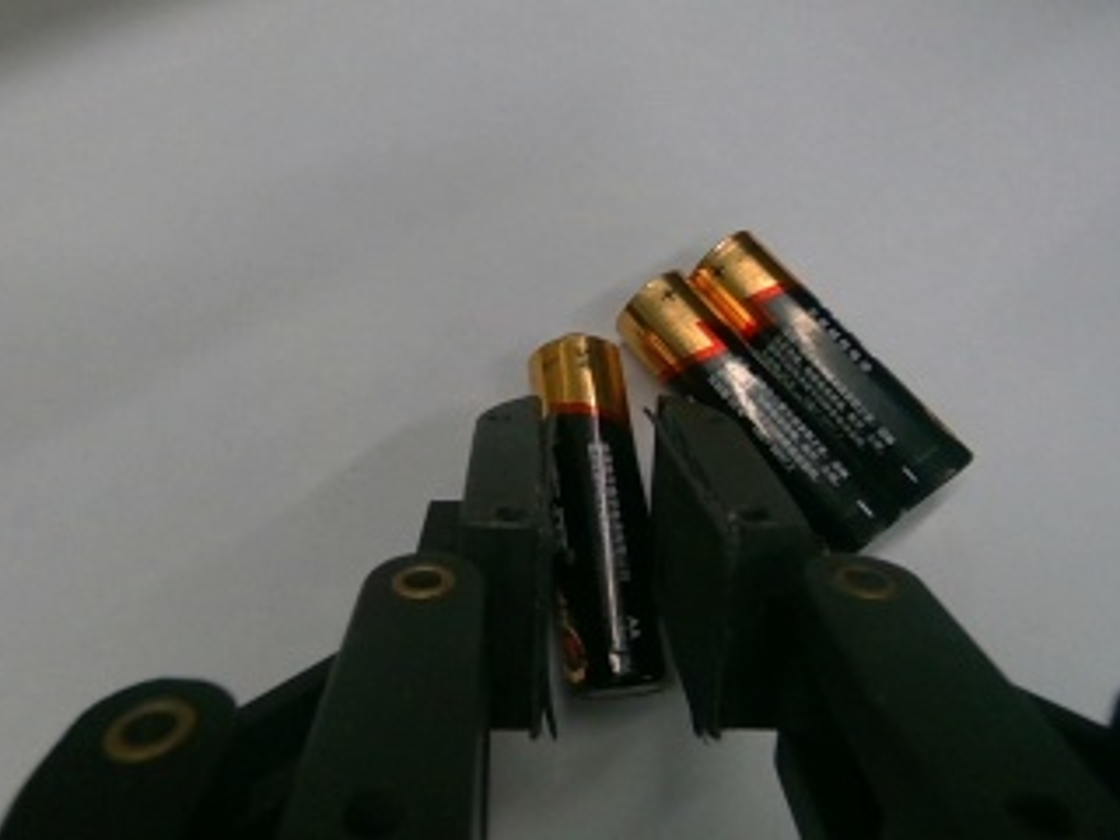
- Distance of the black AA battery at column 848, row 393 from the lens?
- I'd estimate 0.114 meters.
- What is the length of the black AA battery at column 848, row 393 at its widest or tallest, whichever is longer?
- About 0.049 meters.
